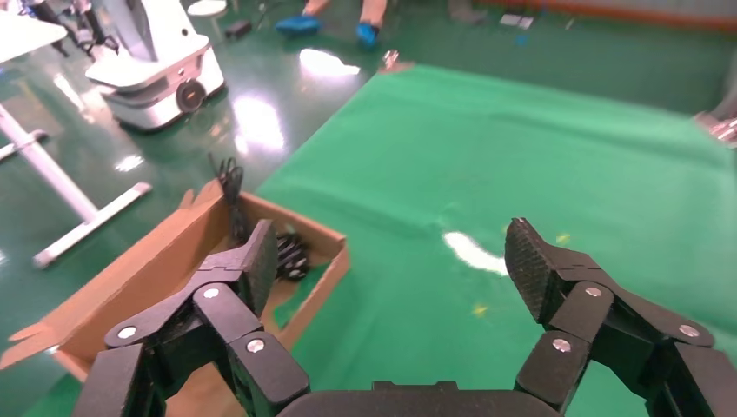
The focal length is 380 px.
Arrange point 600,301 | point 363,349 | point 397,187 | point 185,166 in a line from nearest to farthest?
point 600,301 → point 363,349 → point 397,187 → point 185,166

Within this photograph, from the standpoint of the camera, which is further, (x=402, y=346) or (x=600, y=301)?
(x=402, y=346)

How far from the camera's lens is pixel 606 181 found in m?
0.51

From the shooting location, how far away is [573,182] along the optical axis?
51.1 cm

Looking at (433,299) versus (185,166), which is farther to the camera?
(185,166)

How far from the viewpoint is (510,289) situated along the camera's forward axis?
0.41 metres

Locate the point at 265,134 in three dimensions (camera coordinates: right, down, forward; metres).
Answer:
(-0.524, -0.398, 1.905)

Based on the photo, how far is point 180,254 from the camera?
46.2 cm

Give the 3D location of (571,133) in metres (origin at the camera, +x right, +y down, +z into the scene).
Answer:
(0.310, -0.123, 0.578)

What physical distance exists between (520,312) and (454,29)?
8.481 feet

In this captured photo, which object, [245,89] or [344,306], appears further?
[245,89]

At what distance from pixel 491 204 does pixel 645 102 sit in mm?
1935

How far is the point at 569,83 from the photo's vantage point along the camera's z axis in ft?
6.71

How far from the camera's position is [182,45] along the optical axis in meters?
1.94

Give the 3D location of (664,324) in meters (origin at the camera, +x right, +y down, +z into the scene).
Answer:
(0.075, 0.028, 0.096)

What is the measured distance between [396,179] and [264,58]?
7.381ft

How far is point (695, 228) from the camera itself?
0.45 metres

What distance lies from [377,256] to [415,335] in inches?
4.19

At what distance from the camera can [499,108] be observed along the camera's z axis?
632 millimetres

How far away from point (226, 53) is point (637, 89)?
2478 millimetres

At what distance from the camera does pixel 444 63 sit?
226.6cm

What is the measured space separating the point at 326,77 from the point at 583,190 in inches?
78.09

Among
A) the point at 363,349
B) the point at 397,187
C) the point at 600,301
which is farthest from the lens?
the point at 397,187
